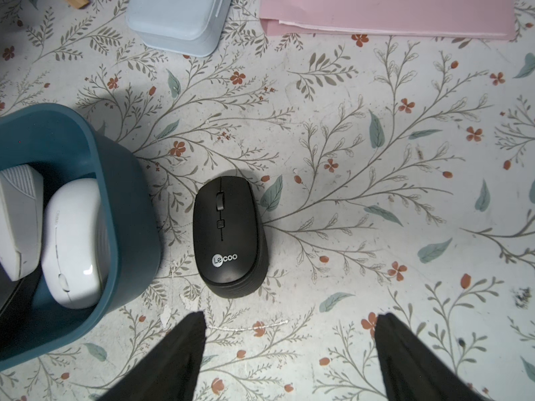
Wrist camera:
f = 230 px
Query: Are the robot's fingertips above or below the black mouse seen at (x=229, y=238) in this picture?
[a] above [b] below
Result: b
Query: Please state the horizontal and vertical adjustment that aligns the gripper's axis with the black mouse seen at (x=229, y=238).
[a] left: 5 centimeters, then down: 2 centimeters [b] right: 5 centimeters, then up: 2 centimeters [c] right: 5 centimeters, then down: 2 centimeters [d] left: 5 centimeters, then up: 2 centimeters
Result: a
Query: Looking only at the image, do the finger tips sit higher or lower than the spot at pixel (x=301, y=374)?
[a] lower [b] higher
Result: b
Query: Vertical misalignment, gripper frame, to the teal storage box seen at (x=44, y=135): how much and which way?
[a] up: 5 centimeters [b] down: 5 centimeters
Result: a
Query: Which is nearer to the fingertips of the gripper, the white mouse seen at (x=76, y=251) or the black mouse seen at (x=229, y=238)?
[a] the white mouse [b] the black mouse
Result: b
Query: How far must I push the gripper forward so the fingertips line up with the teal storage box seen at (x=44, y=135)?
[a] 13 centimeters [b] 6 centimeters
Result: a
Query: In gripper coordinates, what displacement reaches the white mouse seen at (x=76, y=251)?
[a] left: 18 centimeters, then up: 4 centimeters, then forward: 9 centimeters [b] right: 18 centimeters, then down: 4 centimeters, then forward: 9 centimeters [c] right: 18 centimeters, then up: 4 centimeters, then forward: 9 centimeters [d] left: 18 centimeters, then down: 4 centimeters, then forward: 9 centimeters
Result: d
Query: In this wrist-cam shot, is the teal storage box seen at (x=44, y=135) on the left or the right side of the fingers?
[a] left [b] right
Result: a
